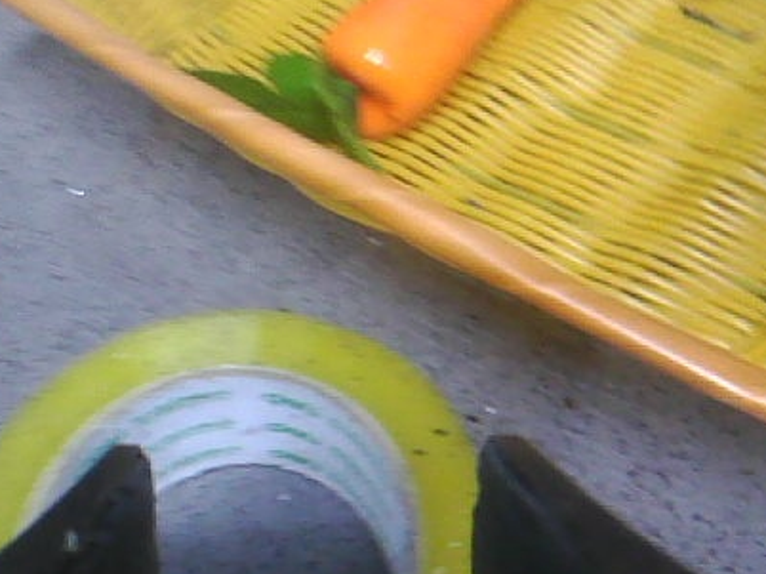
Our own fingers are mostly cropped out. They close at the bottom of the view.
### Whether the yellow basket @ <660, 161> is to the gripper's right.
yes

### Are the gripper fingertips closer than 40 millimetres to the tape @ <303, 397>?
no

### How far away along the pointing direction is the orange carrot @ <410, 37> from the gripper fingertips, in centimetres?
19.6 centimetres

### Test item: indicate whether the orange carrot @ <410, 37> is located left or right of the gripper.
right

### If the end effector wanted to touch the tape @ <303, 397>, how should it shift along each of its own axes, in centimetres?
0.1 centimetres right / 2.9 centimetres down / 9.7 centimetres forward

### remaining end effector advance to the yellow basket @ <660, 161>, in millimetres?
197 millimetres

